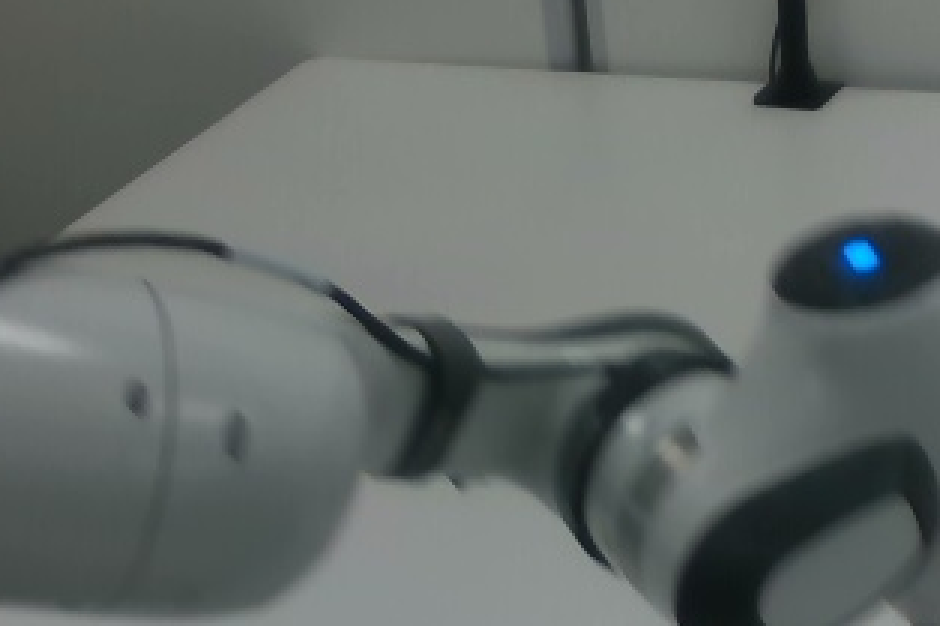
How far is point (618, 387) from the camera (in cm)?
72.4
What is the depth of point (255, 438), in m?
0.540
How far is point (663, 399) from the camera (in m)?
0.707
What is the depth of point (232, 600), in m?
0.564
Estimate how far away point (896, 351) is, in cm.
65.6
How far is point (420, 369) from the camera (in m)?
0.692
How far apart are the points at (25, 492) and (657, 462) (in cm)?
25.9
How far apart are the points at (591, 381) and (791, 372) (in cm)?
10.0
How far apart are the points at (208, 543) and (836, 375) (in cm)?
24.5
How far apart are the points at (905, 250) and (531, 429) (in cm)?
16.9
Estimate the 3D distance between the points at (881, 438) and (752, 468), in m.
0.050
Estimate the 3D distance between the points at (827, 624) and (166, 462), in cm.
27.3
